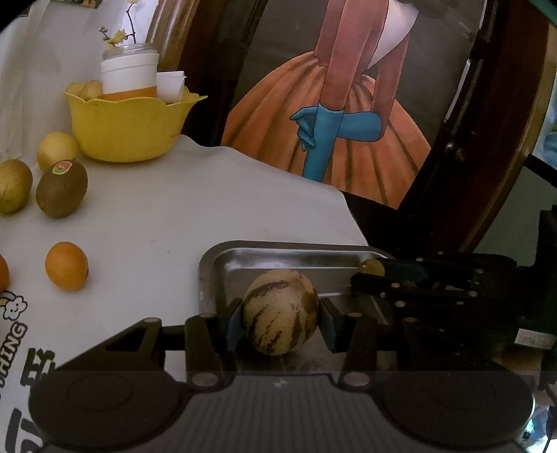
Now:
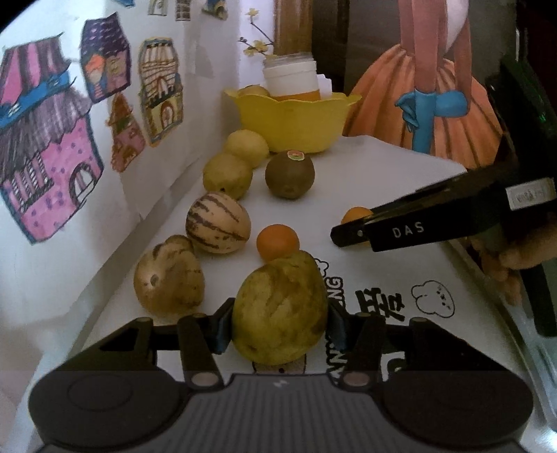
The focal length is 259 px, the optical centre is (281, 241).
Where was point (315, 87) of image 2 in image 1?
[150, 84]
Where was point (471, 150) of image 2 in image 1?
[378, 180]
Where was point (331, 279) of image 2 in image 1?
[18, 325]
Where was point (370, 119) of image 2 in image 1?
[258, 132]
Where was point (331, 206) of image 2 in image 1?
[87, 231]
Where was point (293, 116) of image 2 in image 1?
[101, 118]
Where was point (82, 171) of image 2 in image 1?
out of view
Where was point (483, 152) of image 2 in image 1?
[392, 185]
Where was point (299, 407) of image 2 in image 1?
on the gripper
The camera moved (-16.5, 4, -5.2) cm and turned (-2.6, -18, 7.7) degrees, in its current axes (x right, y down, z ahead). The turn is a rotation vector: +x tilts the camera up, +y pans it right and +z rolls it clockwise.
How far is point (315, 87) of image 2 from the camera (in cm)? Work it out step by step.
Match in image 1: (150, 84)
Lens distortion: too large to triangulate
Estimated depth ≈ 34.4 cm
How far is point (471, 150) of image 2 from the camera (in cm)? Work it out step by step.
Match in image 1: (378, 180)
Lens distortion: too large to triangulate
Estimated depth ≈ 65.8 cm
